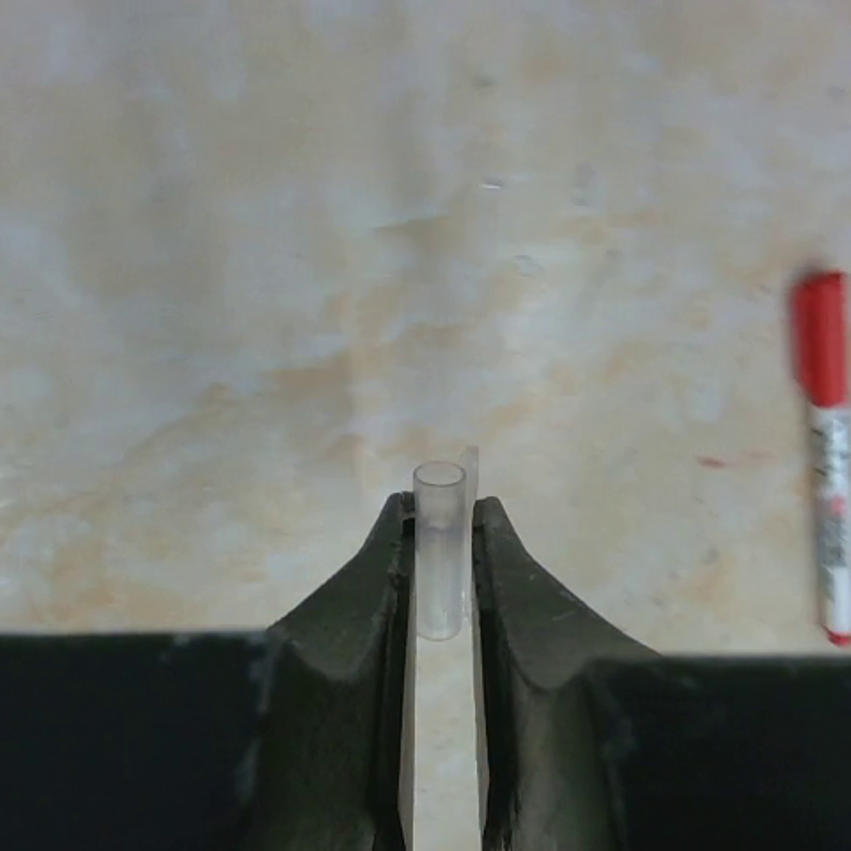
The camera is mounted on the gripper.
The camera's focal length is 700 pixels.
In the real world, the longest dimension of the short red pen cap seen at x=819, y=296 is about 4.2 cm.
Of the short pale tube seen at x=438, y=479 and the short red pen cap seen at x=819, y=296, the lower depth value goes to the short pale tube.
